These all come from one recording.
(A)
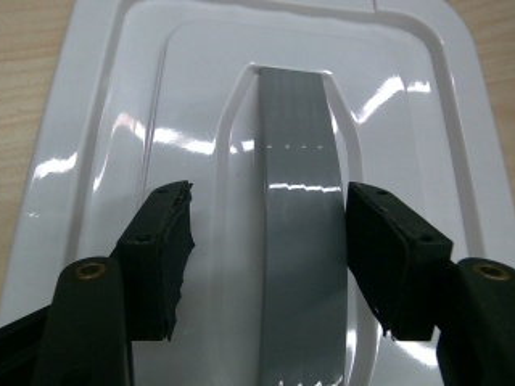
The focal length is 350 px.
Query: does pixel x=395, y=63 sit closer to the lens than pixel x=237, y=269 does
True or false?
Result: false
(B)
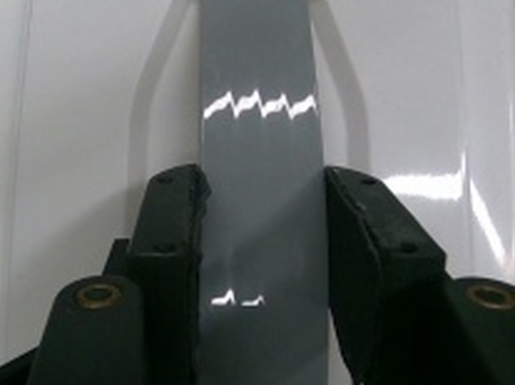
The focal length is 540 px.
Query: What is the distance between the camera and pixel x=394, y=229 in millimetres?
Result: about 82 mm
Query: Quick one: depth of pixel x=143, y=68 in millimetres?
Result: about 114 mm
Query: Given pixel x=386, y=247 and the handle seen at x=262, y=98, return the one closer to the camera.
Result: pixel x=386, y=247
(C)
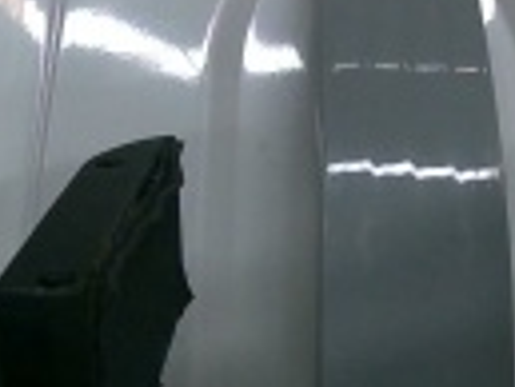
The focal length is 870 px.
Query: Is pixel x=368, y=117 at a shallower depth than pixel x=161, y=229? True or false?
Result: false
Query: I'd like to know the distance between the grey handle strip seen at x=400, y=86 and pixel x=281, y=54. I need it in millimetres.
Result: about 24 mm
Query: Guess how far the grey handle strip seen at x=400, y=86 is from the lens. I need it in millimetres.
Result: about 130 mm
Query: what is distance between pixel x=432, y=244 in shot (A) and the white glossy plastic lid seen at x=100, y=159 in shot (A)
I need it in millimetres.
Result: about 109 mm
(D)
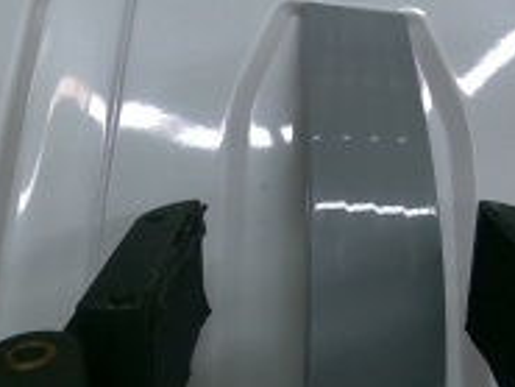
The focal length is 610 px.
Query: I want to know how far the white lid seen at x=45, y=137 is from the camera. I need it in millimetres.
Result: about 136 mm
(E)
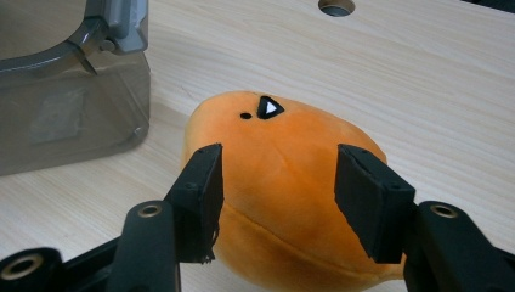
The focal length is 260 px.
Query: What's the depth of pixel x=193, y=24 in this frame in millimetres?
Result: about 346 mm
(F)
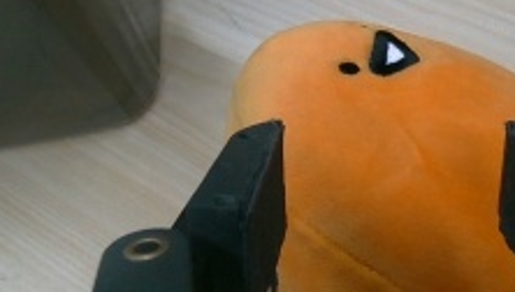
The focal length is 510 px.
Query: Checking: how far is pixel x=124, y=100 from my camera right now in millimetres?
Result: about 266 mm
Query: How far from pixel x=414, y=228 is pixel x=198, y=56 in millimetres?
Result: about 208 mm
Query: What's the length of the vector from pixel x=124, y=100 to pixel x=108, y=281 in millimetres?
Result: about 210 mm
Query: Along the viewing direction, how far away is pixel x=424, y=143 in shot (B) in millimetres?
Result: about 120 mm
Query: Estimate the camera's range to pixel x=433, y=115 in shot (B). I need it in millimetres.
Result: about 123 mm
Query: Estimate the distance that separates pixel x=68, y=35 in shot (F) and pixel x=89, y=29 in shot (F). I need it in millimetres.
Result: about 9 mm
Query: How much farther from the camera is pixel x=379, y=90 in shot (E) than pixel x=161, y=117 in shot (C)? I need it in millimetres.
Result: 144 mm
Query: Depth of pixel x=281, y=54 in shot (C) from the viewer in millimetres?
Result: about 144 mm
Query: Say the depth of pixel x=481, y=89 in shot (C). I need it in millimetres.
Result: about 130 mm
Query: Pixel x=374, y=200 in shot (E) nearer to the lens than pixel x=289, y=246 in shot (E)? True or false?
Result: true
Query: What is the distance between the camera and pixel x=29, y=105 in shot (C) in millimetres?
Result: about 141 mm
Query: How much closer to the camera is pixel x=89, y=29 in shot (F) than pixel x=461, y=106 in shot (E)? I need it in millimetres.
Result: 61 mm
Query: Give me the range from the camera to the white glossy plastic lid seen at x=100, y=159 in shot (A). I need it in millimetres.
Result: about 125 mm
